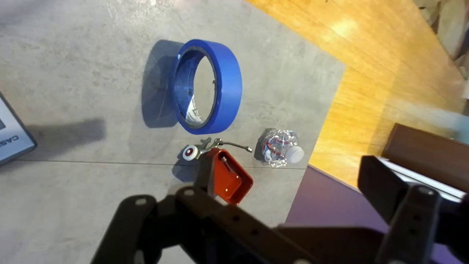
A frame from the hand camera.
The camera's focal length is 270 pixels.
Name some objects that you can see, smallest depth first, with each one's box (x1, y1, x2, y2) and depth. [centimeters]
1. blue tape roll: [170, 39, 242, 135], 24.0 cm
2. red plastic tray: [206, 148, 253, 205], 39.6 cm
3. clear plastic bottle: [262, 129, 304, 168], 43.3 cm

